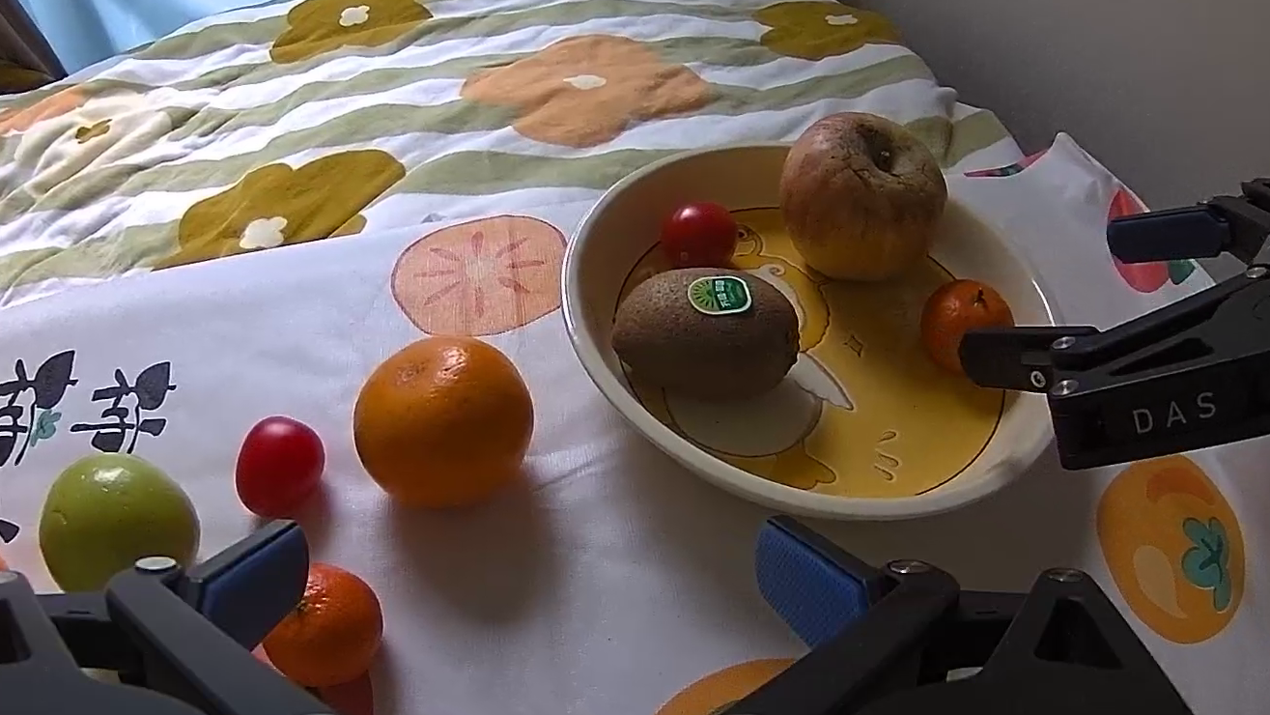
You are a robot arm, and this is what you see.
(1) From the camera's viewpoint, should the apple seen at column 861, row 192 be moved left or right to close the sideways gap to the cherry tomato seen at column 282, row 450?
Solution: left
(2) If only the right half of the picture were blacked out, would the apple be mostly blacked out too?
Solution: yes
(3) If you're looking at the cherry tomato seen at column 282, row 450 in the image and want to look at the kiwi next, which way do you shift your gaze, right or left?
Solution: right
(4) If the arm's fingers were set just wide enough for the apple, would they be too narrow for the cherry tomato seen at column 282, row 450?
Solution: no
(5) Trimming the picture strip by strip from its top, does the kiwi survive longer than the cherry tomato seen at column 282, row 450?
Solution: no
(6) Suppose the robot's fingers can barely span the apple. Would they span the cherry tomato seen at column 282, row 450?
Solution: yes
